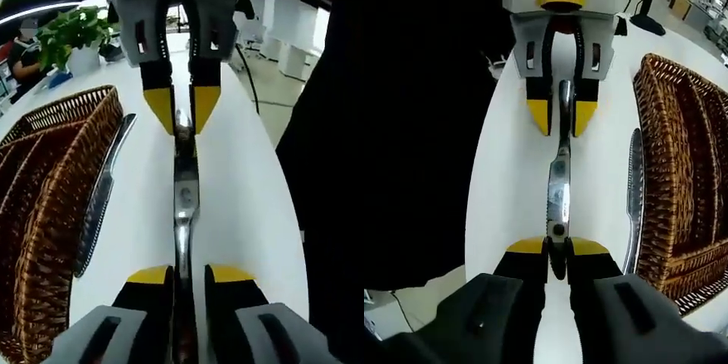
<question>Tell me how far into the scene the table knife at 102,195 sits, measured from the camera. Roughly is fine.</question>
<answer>16 centimeters.</answer>
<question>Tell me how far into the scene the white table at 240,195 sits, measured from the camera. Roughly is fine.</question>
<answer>15 centimeters.</answer>
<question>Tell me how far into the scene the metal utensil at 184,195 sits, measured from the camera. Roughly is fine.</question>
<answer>14 centimeters.</answer>
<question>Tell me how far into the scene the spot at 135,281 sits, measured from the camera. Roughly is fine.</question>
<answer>9 centimeters.</answer>
